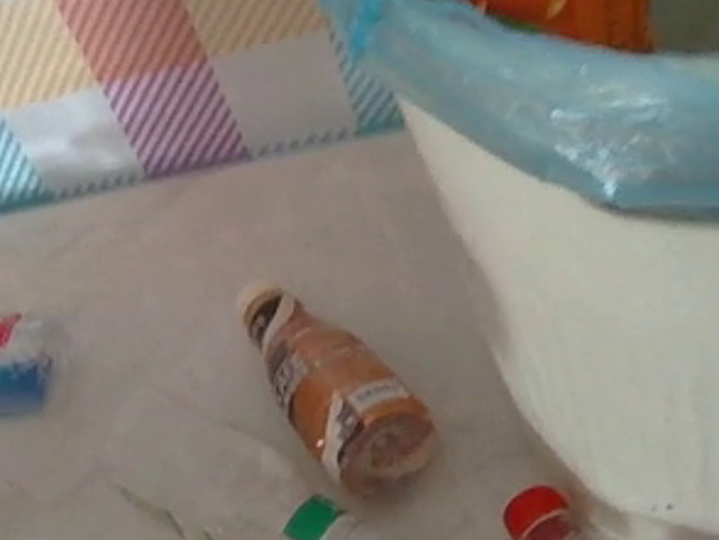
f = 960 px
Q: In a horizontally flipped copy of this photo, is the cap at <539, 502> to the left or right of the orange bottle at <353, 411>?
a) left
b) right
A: a
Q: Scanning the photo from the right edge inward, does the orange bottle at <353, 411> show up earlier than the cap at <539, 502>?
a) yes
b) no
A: b
